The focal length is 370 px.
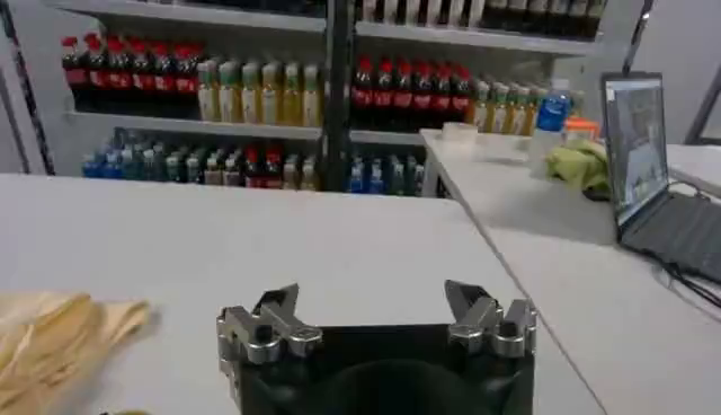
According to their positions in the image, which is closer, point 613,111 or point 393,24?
point 613,111

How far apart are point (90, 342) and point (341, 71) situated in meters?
1.060

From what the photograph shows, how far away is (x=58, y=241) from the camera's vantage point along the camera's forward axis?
0.448 meters

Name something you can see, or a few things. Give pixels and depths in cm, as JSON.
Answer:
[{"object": "T-shirt", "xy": [51, 338], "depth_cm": 30.7}]

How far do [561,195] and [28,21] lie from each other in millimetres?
2023

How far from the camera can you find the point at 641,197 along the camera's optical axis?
0.642 meters

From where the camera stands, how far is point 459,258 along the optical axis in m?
0.493

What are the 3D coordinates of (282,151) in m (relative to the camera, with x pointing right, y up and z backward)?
(-0.328, 0.249, -1.474)

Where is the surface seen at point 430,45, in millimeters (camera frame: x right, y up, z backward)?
(269, 691, -1521)

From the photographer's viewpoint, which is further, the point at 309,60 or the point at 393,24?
the point at 309,60

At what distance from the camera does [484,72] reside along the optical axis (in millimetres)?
1601

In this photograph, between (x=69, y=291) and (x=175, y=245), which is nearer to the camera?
(x=69, y=291)

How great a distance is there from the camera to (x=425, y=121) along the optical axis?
139.9 centimetres

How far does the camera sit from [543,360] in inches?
13.43

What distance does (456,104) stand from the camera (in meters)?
1.361

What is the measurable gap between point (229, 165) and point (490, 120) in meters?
0.993

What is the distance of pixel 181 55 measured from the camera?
127.0cm

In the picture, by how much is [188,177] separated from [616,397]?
1.440 meters
